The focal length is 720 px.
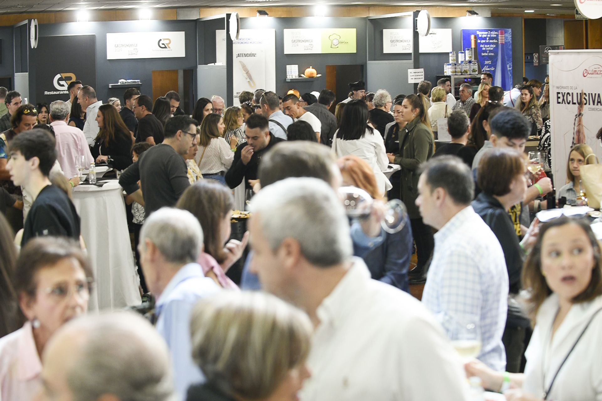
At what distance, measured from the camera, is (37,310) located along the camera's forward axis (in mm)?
2170

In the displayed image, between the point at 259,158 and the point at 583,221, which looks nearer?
the point at 583,221

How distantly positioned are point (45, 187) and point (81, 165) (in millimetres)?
3016

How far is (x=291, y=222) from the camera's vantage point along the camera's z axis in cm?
148

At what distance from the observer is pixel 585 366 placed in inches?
84.0

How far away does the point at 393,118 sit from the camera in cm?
929

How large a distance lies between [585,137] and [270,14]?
13.4 metres

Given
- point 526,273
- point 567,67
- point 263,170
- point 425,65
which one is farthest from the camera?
point 425,65

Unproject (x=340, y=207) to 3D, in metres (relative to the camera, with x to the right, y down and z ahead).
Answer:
(0.09, 0.01, 1.55)

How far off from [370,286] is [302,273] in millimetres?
164

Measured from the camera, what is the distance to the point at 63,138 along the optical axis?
23.1ft

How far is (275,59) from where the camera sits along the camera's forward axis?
17.8 meters

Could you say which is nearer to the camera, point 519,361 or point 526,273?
point 526,273

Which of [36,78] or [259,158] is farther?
[36,78]

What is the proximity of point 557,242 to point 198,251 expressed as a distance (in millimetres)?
1168

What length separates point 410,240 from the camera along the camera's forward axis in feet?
10.0

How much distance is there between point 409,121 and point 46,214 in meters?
4.03

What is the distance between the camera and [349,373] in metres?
1.51

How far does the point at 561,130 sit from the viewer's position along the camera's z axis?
695 centimetres

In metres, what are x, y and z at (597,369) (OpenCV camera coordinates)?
(0.87, 0.50, 2.11)

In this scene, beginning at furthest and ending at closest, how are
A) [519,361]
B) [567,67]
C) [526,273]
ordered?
[567,67] > [519,361] > [526,273]

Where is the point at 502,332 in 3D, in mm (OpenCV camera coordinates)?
(772, 504, 2760)

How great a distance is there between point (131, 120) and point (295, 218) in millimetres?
8562
